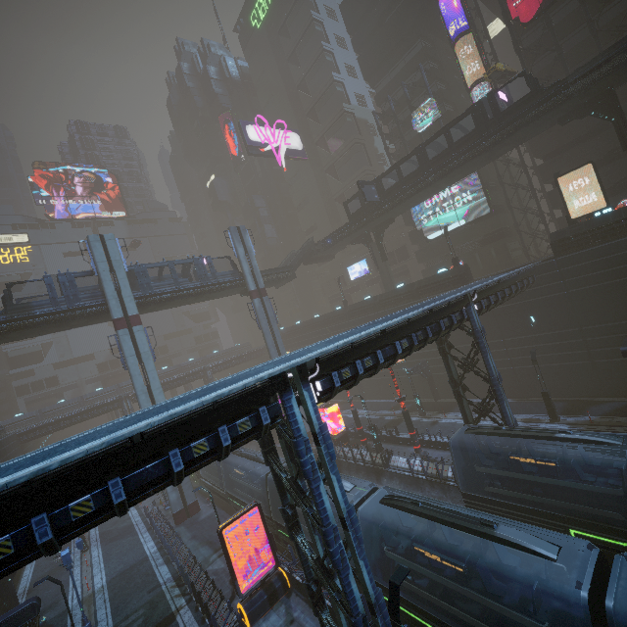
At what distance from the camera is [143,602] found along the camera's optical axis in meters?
19.6

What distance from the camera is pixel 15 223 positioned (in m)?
77.8

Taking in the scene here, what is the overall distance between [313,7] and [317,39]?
672 cm

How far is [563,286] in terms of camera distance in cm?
2583

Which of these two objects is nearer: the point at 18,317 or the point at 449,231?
the point at 18,317

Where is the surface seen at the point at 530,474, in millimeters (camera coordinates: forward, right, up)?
(14648, 10139, -7530)

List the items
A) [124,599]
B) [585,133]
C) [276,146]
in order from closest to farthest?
[124,599], [585,133], [276,146]

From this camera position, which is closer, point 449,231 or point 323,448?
point 323,448

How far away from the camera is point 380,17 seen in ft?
141

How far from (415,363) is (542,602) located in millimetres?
28292

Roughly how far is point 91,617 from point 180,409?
2310 cm

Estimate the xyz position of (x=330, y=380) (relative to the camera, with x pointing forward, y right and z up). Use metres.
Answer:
(11.62, 0.64, -2.49)

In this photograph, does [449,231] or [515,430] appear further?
[449,231]

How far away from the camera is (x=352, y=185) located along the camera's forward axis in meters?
58.9

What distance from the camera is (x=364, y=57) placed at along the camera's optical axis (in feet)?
150

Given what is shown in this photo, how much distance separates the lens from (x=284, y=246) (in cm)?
7831

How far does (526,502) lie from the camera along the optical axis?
15.6m

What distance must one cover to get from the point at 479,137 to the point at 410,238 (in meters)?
19.4

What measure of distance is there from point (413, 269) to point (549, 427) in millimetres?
32965

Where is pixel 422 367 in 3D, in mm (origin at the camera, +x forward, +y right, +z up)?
(36375, 12674, -6309)

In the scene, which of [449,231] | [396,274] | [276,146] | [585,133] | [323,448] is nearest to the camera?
[323,448]

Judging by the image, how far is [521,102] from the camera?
25656 millimetres

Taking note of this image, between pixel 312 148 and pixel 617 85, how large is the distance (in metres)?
48.8
